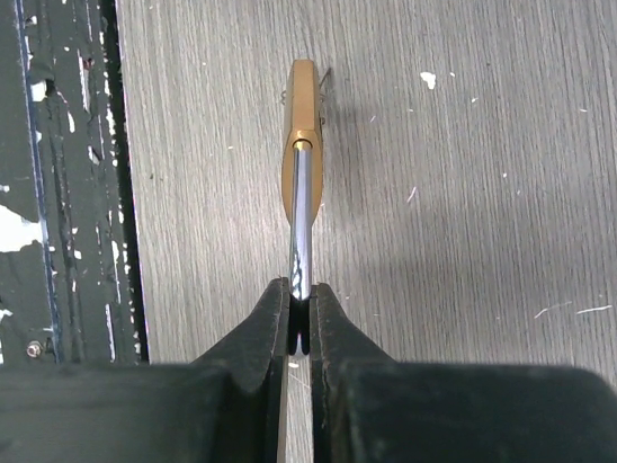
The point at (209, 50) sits 0.27m from the camera.
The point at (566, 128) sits 0.24m from the camera.
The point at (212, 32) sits 0.27m from the camera.
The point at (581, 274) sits 0.23m from the camera.
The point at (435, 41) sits 0.25m from the camera.
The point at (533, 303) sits 0.24m from the camera.
